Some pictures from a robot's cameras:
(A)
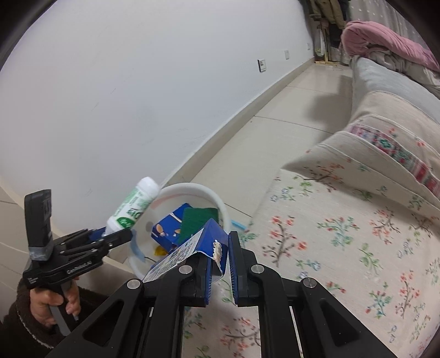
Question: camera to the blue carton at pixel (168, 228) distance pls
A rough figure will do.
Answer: 28 centimeters.

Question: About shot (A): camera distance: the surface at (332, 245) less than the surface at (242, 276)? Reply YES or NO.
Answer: NO.

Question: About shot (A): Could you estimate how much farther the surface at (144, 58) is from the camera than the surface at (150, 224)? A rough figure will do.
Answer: 6 centimeters.

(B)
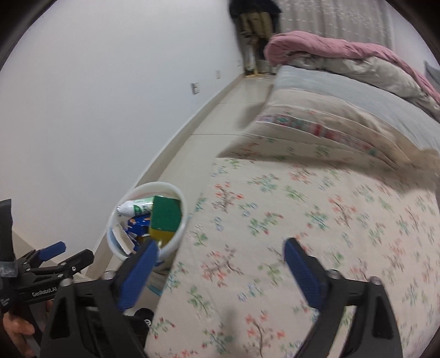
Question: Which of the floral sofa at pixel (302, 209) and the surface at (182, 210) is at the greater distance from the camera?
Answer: The surface at (182, 210).

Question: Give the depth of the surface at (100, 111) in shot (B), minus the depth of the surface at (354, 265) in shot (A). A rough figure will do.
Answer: 33 centimeters.

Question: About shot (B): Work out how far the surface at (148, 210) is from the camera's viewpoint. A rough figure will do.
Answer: 34 centimeters.

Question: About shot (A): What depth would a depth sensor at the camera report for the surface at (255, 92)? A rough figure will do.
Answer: 88 centimeters.

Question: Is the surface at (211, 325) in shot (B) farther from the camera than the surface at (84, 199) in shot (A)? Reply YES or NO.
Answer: NO.

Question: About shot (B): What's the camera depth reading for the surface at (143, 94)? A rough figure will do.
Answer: 64 centimeters.

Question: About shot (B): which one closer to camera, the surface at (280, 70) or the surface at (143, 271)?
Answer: The surface at (143, 271).

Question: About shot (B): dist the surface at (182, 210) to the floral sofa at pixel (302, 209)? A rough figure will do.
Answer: 22 centimeters.

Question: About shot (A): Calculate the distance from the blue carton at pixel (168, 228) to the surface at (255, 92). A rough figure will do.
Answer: 95 centimeters.

